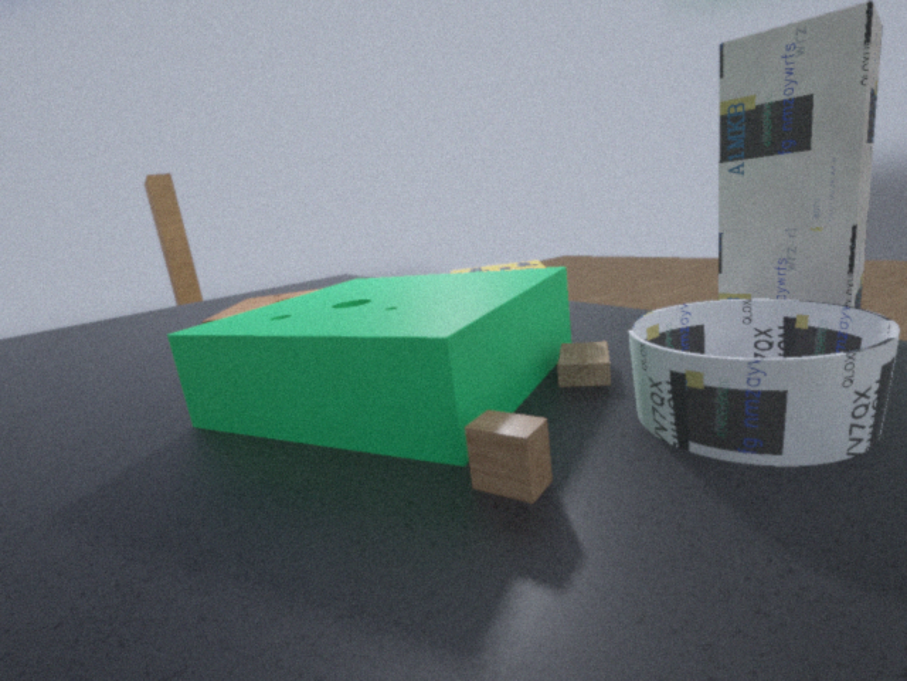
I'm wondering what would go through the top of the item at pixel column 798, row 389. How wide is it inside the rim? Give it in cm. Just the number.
10.4
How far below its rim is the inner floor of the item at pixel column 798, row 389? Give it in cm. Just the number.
4.3
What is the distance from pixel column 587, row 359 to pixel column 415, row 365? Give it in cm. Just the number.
12.8
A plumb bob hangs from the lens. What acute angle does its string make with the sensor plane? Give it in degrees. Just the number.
15
